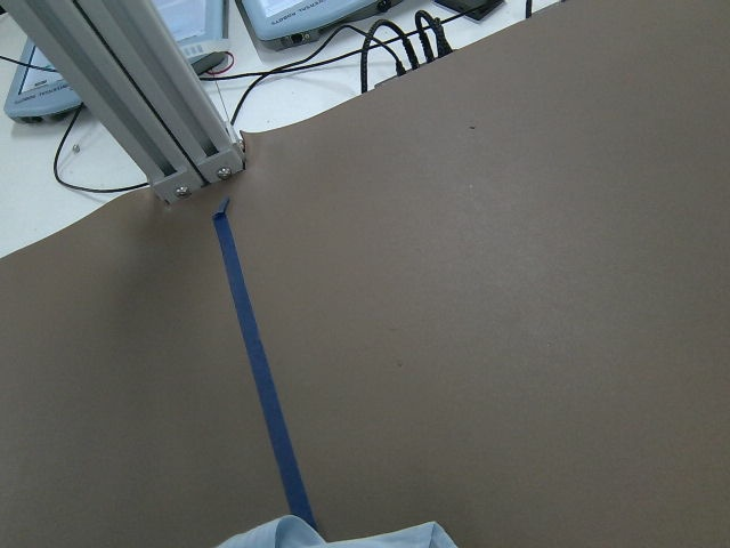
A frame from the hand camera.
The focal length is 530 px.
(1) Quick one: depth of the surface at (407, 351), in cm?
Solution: 29.0 centimeters from the camera.
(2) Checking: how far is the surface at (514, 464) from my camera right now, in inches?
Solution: It's 9.8 inches away.
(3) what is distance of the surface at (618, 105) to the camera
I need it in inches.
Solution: Looks like 13.5 inches.
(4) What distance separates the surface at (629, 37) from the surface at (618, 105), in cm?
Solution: I get 6.8 centimeters.
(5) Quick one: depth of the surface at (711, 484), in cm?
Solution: About 22.6 centimeters.
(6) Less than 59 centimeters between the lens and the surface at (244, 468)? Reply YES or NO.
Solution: YES.
